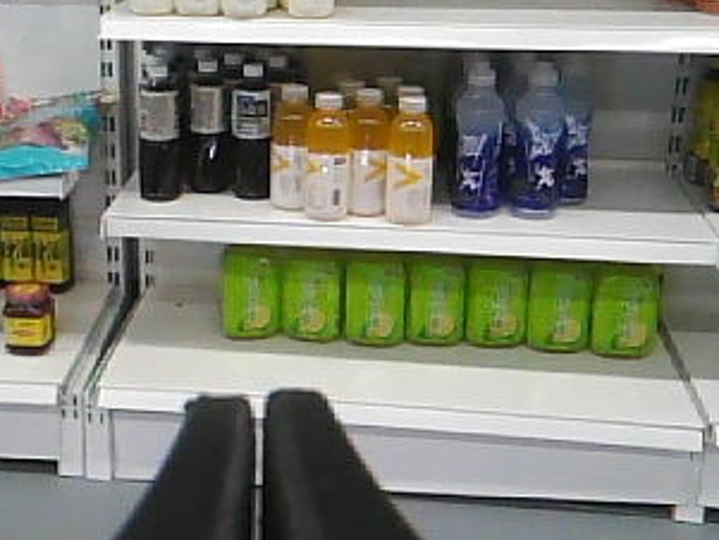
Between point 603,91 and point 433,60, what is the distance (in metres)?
0.31

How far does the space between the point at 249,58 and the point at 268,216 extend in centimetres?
24.7

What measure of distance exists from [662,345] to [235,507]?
1938mm

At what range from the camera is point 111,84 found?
1.96 metres

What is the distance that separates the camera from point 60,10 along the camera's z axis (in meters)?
1.93

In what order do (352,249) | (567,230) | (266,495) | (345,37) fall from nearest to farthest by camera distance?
(266,495) → (345,37) → (567,230) → (352,249)

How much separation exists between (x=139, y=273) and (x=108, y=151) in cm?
23.5

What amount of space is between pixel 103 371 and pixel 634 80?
966 mm

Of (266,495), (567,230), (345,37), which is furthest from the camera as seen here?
(567,230)

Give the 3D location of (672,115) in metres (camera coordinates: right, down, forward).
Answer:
(0.503, -0.252, 1.966)

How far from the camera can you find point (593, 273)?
6.185ft

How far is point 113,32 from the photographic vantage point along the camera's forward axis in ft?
5.28

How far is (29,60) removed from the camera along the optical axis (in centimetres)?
197.2

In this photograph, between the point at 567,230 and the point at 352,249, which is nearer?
the point at 567,230

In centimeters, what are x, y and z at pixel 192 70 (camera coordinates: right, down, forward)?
(-25.6, -30.5, 178.0)

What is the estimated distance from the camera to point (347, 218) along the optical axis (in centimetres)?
173.2

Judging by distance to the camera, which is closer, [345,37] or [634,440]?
[345,37]

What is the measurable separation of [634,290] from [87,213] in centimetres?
91.6

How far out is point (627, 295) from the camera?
1.87 meters

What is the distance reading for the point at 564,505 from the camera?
182.8cm

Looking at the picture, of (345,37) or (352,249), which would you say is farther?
(352,249)

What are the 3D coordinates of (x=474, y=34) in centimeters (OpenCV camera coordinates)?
(15.3, -31.7, 159.5)

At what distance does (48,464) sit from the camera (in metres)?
1.85
